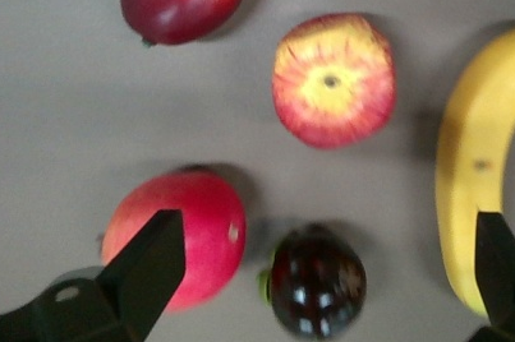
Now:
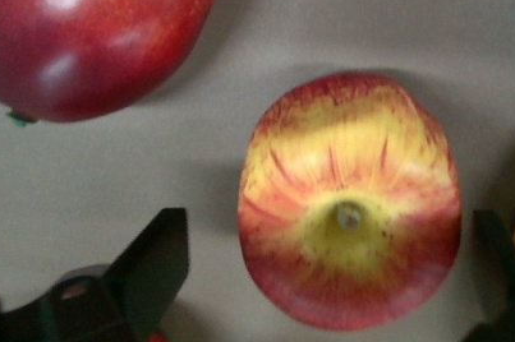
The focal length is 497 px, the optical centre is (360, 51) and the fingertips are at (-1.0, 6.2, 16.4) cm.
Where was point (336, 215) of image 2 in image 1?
[323, 80]
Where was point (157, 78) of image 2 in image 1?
[224, 17]
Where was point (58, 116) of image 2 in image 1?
[169, 41]
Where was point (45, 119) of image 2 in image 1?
[161, 42]
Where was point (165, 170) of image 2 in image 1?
[227, 78]
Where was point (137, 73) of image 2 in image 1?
[213, 12]
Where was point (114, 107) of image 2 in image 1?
[199, 35]
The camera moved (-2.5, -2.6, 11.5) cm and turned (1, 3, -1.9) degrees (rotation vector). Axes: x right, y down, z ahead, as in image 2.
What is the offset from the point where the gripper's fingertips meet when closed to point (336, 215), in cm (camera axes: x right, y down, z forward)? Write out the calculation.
Match in image 1: (323, 80)
Lens distortion: small
Corrected for the turn = (323, 80) rotated by (-1, -3, 1.9) degrees = (296, 87)
Disparity in y = 87 - 215 = -128 px
Pixels from centre = 87 - 51 = 36 px
Depth = (focal length * move down - pixels from centre * move ahead) / disparity = (497 * (-2.6) - 36 * 11.5) / (-128) = (-1292.2 - 414) / (-128) = -1706.2 / (-128) = 13.3 cm
Right of the camera = (x - centre x) * depth / focal length = (336 - 360) * 13.3 / 497 = -0.6 cm
Down from the camera = (y - centre y) * depth / focal length = (215 - 51) * 13.3 / 497 = 4.4 cm
From the fingertips = (right, down, depth) - fingertips = (-0.6, 4.4, 13.3) - (-1.0, 6.2, 16.4) = (0.4, -1.8, -3.1) cm
Is that point where the fingertips would close? no
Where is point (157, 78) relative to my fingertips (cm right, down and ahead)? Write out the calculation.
Match in image 1: (224, 17)
Lens distortion: small
Corrected for the turn = (224, 17) rotated by (-1, -3, 1.9) degrees = (197, 20)
Disparity in y = 20 - 78 = -58 px
Pixels from centre = 20 - 51 = -31 px
Depth = (focal length * move down - pixels from centre * move ahead) / disparity = (497 * (-2.6) - (-31) * 11.5) / (-58) = (-1292.2 - (-356.5)) / (-58) = -935.7 / (-58) = 16.1 cm
Right of the camera = (x - centre x) * depth / focal length = (157 - 360) * 16.1 / 497 = -6.6 cm
Down from the camera = (y - centre y) * depth / focal length = (78 - 51) * 16.1 / 497 = 0.9 cm
From the fingertips = (right, down, depth) - fingertips = (-6.6, 0.9, 16.1) - (-1.0, 6.2, 16.4) = (-5.6, -5.3, -0.3) cm
Is that point where the fingertips would close? no
